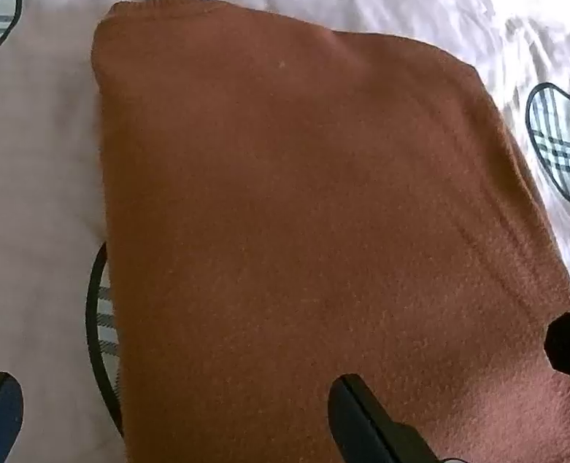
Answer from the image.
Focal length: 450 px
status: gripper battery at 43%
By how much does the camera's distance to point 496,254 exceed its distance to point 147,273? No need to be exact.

0.05 metres

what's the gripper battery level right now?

43%

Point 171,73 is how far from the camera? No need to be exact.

0.21 metres

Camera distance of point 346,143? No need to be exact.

0.22 metres

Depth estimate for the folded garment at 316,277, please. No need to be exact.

0.18 metres

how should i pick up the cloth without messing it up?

pinch it gently near an edge and lift slowly so it doesn't bunch up or drag the sheet along.

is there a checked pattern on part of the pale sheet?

yes, there is

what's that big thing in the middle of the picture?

it's a piece of brown fabric, possibly a folded garment, laid out flat.

